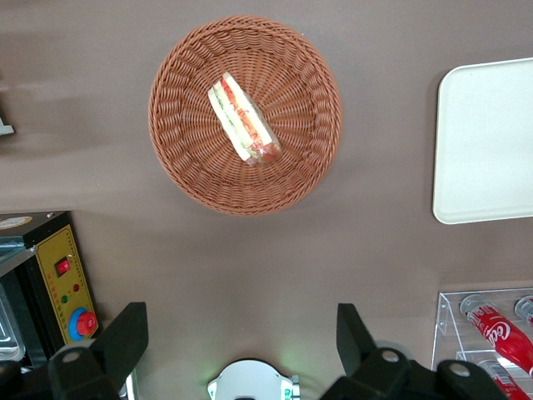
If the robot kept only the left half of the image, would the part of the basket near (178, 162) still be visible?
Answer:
Yes
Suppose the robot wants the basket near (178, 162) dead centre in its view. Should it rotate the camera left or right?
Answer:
Left
